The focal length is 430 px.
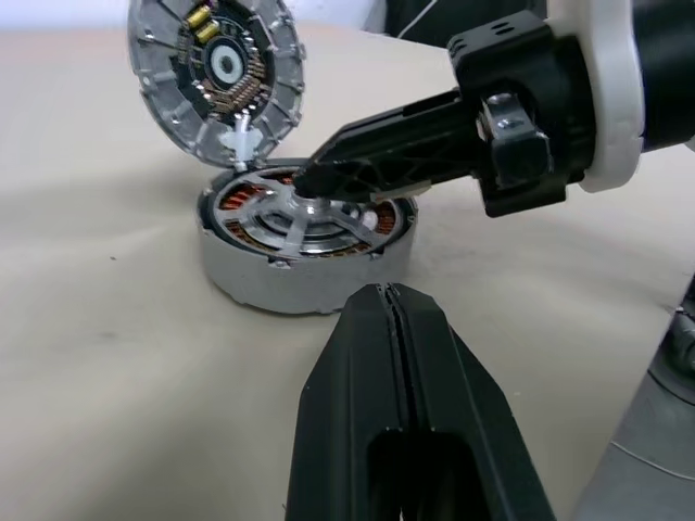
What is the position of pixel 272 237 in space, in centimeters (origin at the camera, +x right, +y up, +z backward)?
(-3.0, 0.9, -17.0)

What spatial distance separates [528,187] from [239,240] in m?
0.106

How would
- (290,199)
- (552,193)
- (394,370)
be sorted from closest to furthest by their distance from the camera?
1. (394,370)
2. (552,193)
3. (290,199)

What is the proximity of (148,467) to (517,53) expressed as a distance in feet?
0.507

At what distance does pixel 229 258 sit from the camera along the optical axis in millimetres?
162

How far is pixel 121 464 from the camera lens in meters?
0.113

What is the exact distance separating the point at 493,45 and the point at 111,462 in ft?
0.523

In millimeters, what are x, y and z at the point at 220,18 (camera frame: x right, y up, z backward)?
(-57, 110, -192)

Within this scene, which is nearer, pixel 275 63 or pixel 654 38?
pixel 654 38

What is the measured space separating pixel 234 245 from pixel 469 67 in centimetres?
10.0

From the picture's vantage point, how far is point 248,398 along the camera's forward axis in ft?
0.440

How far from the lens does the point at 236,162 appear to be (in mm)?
207

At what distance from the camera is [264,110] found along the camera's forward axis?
21.8 centimetres

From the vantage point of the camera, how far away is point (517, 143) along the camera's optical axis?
114 mm

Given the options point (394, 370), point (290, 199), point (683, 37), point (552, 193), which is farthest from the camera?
point (290, 199)

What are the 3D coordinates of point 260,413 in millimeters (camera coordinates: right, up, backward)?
(-26, -46, -130)

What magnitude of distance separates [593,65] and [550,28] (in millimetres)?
17

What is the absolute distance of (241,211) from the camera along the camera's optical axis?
18.2cm

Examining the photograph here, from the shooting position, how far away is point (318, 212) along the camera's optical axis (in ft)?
0.599

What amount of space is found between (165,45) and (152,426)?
0.146 m

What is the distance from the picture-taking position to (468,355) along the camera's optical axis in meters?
0.070

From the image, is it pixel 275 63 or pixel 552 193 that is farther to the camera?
pixel 275 63

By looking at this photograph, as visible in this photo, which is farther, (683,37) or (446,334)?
(683,37)
